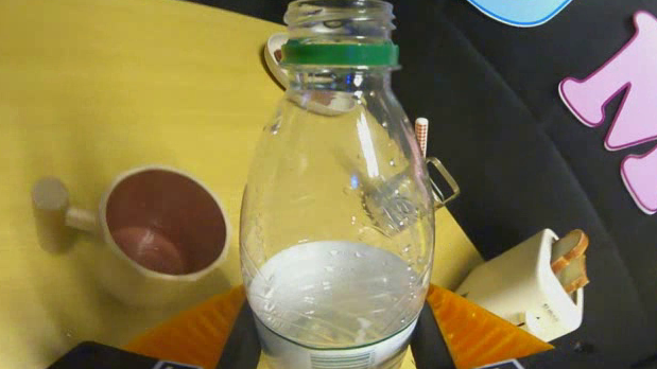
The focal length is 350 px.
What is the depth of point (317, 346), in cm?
9.2
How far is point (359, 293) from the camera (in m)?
0.091
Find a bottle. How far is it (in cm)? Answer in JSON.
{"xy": [339, 210], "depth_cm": 9.0}
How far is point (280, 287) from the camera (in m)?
0.094
